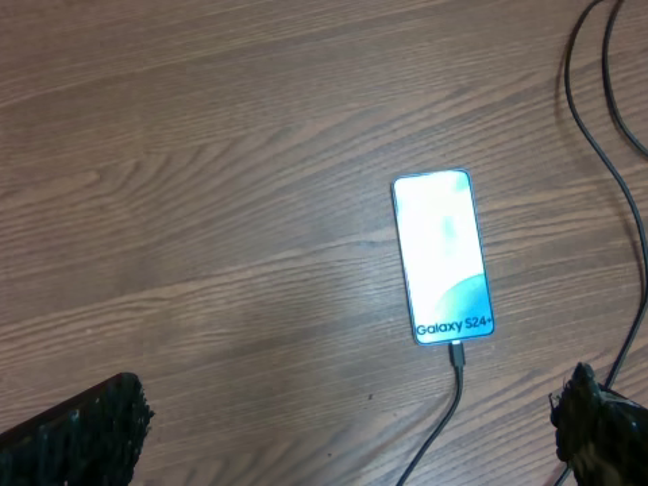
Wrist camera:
Input: sideways offset the phone @ (432, 196) vs gripper
[a] right: 68 mm
[b] left: 68 mm
Output: a
Input: how far is the phone @ (432, 196) in front of gripper along the direction its pointing
[a] 321 mm
[b] 108 mm
[c] 554 mm
[d] 186 mm
Output: a
